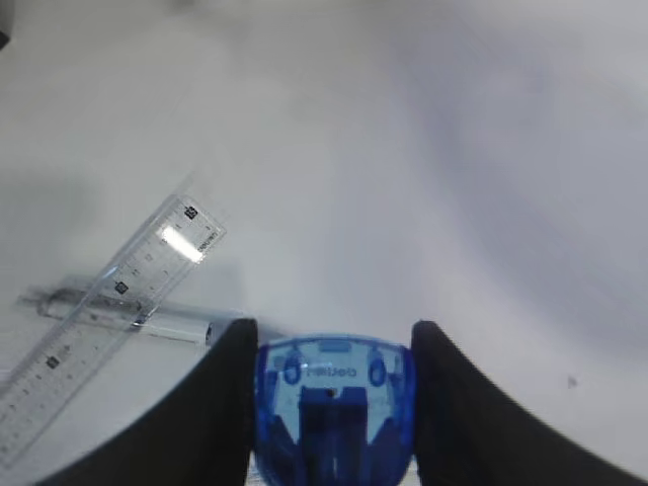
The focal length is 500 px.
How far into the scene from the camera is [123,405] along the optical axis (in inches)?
9.82

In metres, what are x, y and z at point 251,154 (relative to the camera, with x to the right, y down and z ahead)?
(-0.038, -0.038, 0.262)

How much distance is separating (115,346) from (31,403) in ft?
0.160

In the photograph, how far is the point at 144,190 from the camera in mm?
258

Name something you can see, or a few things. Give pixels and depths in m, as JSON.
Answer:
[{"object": "ruler", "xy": [106, 304], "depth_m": 0.248}, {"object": "pen", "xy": [151, 322], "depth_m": 0.249}, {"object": "blue pencil sharpener", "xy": [335, 410], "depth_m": 0.105}]

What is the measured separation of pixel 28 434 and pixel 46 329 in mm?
52

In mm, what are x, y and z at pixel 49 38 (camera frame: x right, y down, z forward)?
(-145, -99, 264)

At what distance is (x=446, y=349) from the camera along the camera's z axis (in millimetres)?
101

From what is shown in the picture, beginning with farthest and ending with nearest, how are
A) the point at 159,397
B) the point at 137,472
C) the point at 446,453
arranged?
the point at 159,397 → the point at 446,453 → the point at 137,472

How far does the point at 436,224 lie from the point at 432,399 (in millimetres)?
175

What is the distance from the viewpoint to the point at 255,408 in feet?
0.346

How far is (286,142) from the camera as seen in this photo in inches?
10.35

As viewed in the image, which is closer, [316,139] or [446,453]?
[446,453]

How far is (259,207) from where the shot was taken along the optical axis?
25.9 cm

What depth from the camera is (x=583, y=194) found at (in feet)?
0.872

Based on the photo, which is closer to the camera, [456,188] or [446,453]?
[446,453]

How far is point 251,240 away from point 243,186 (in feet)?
0.093

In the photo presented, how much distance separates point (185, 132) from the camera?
0.859 feet
